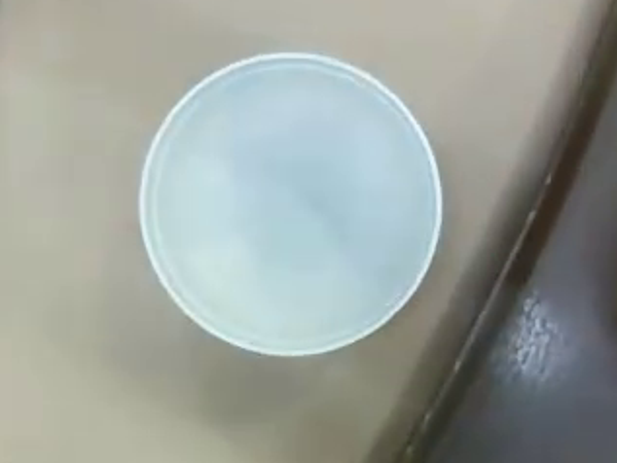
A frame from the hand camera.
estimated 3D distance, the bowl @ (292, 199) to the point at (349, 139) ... 4 cm
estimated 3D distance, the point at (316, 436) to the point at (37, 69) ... 22 cm
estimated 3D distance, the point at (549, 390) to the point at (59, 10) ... 29 cm
